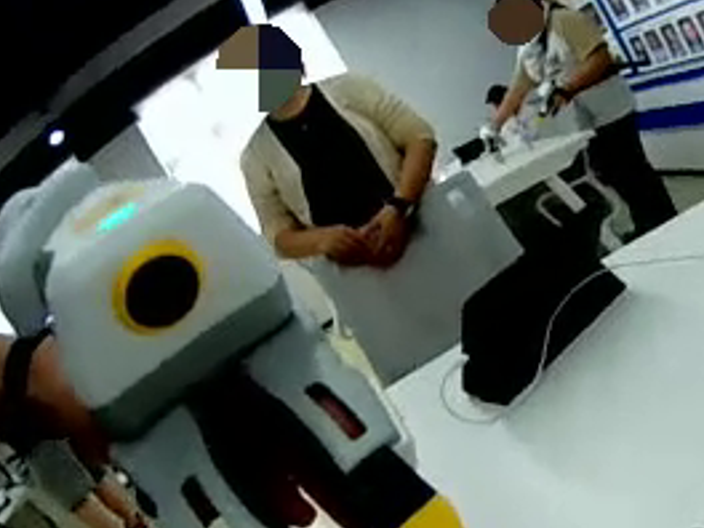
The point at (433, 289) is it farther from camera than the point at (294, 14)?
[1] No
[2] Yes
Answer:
1
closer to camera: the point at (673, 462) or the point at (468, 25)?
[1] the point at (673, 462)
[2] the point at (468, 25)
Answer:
1
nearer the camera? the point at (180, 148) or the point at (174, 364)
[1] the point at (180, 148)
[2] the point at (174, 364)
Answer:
2
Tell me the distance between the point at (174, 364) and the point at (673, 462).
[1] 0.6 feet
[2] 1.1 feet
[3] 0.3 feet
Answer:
2
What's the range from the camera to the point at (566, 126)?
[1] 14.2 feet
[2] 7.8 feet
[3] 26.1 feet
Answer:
2
